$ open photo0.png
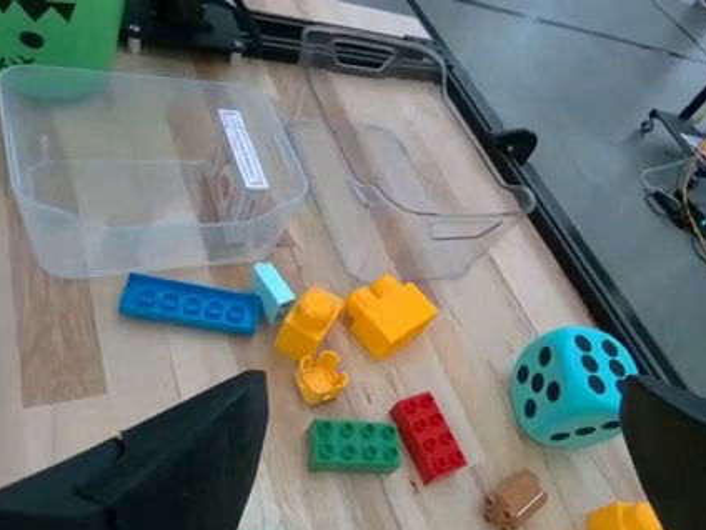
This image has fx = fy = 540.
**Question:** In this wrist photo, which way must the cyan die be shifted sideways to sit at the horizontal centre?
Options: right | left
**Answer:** left

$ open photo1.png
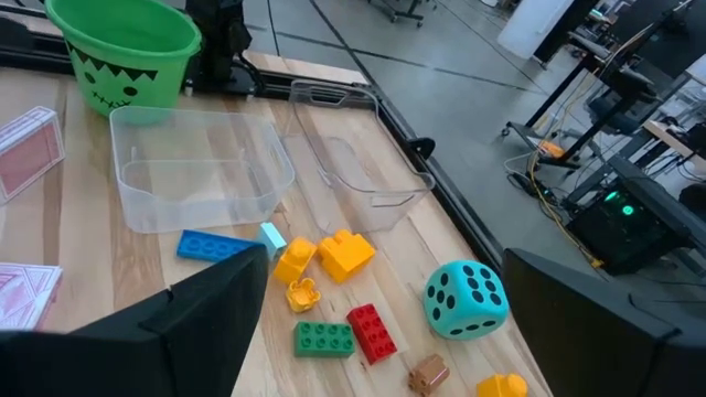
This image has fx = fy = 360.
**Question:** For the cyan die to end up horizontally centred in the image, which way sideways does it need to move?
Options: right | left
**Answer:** left

